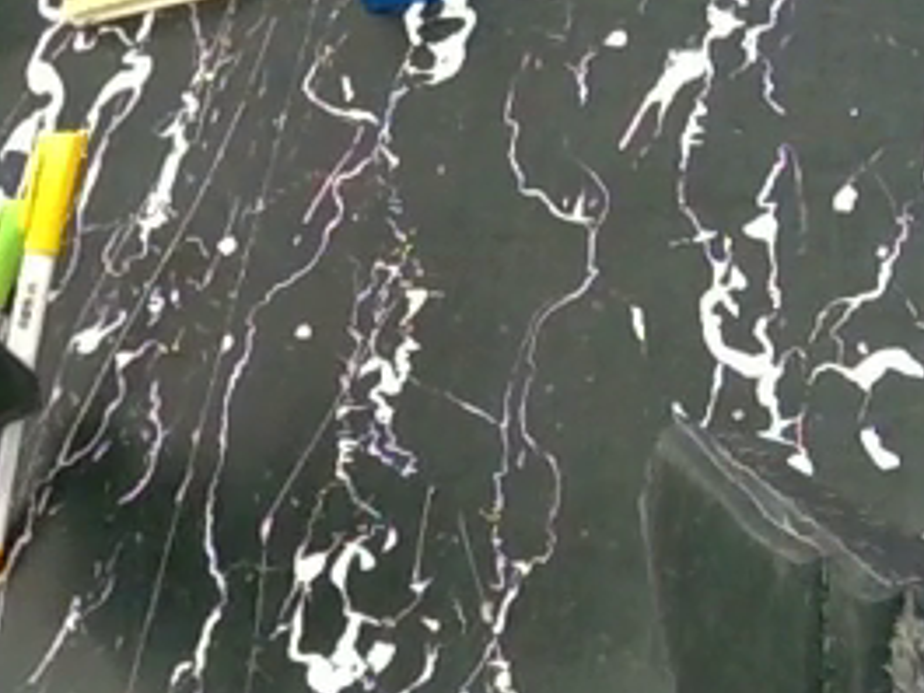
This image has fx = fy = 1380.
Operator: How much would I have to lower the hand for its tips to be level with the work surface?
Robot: ~0.192 meters
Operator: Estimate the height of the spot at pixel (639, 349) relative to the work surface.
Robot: ~0.000 meters
